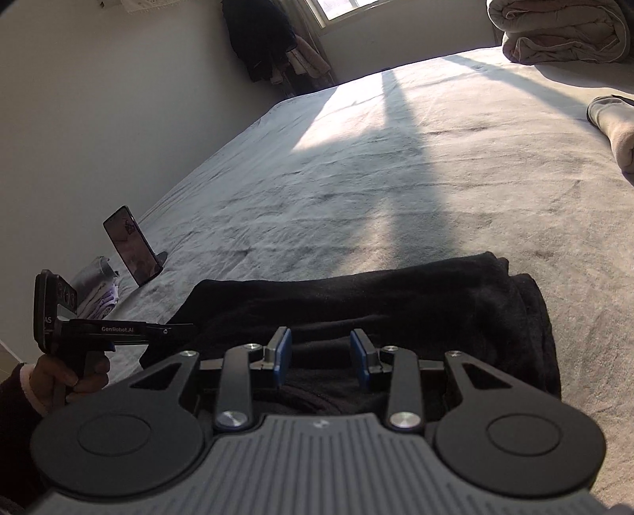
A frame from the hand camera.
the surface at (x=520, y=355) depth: 0.121 m
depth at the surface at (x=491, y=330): 0.145 m
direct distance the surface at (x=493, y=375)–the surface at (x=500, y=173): 0.304 m
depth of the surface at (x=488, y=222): 0.243 m
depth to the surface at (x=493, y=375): 0.068 m
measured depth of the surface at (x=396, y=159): 0.427 m
